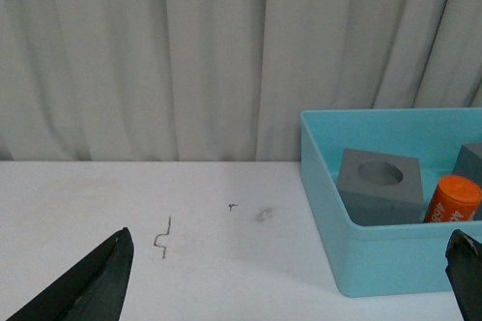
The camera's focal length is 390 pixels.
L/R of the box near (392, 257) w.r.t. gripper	right
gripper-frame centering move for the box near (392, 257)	right by 0.127m / down by 0.194m
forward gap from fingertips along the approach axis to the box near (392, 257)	0.183m
